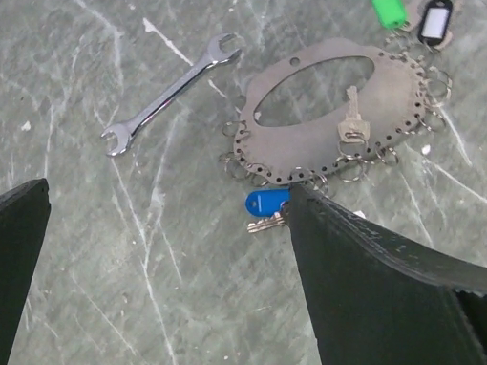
Q1. Can you tell me the distance from the gripper's fingers to the spanner near <124, 129>?
A1. 27.6 centimetres

Q2. how far do I still have to push forward to be even with the green tag
A2. 25.7 centimetres

Q3. L/R offset to the blue-tagged key from the tips?
A3. right 7.4 centimetres

